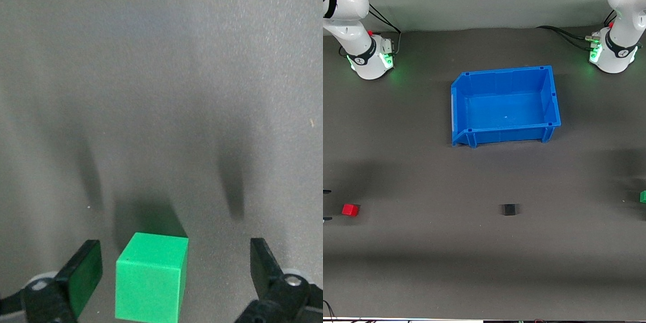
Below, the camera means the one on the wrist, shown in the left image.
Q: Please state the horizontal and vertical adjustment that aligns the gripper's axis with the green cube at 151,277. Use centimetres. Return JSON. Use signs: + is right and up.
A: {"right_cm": -1.2, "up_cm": -0.1}
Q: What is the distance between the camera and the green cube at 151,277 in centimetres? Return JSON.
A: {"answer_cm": 14.5}
